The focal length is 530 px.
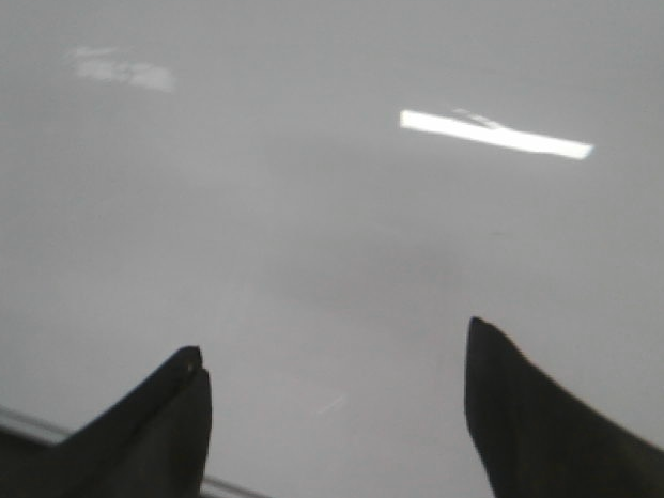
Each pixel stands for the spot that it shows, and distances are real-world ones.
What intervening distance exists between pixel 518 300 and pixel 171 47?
0.29 meters

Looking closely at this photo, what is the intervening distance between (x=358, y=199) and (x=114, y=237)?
18.8cm

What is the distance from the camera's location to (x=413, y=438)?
380mm

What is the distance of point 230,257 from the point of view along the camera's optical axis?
38.3 cm

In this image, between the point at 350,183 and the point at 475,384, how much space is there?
0.841ft

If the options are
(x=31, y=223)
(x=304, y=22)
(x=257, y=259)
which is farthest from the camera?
(x=31, y=223)

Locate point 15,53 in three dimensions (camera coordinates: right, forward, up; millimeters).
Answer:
(-232, 384, 143)

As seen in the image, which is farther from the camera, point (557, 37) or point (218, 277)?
point (218, 277)

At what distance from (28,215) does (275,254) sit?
0.656 ft

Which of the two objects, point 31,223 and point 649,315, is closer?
point 649,315

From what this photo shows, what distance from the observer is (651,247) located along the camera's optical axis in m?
0.33

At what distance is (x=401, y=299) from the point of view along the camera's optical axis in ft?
1.19

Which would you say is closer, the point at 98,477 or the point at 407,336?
the point at 98,477

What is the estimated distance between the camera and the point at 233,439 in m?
0.41

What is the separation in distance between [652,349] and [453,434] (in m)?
0.14

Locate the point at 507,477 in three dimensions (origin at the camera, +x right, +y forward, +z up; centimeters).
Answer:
(3.2, 9.7, -4.1)

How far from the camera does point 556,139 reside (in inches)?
12.85

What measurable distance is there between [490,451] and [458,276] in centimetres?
25.5

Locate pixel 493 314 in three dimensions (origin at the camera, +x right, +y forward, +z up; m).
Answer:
(0.107, 0.353, -0.044)

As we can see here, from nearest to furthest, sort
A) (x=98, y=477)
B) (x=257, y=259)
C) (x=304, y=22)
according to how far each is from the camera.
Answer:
(x=98, y=477)
(x=304, y=22)
(x=257, y=259)

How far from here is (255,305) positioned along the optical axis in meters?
0.39

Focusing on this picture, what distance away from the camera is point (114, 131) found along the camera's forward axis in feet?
1.25

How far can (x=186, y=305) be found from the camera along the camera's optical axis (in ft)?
1.30
